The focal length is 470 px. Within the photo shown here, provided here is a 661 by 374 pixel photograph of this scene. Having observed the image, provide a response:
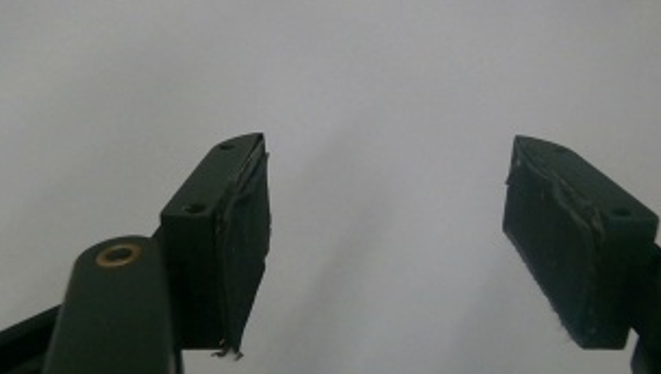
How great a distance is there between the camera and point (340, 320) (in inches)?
6.47

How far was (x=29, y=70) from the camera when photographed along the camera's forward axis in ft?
0.609

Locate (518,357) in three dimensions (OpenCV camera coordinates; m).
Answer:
(0.067, 0.061, 0.165)

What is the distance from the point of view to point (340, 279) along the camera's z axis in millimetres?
169

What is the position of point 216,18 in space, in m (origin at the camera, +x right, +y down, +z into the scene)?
(-0.048, -0.071, 0.200)

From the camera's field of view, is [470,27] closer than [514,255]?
No

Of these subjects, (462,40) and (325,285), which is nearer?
(325,285)

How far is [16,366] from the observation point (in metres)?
0.067

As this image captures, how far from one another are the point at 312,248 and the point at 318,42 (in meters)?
0.088

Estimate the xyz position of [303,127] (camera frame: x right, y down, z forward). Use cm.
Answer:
(-1.0, -2.4, 18.7)

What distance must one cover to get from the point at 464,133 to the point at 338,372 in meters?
0.104

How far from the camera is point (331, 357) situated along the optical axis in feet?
0.526

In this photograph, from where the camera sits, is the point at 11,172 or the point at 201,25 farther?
the point at 201,25

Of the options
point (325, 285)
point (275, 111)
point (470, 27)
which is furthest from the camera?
point (470, 27)

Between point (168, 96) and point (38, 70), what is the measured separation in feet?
0.164

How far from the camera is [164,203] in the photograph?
173mm

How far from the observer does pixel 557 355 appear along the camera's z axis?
0.544ft

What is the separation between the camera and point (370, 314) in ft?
0.544

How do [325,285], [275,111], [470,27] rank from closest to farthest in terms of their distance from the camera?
[325,285], [275,111], [470,27]

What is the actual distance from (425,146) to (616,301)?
0.117 metres

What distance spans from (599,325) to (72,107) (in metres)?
0.184

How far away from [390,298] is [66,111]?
13.9 centimetres

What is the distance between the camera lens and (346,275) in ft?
0.556
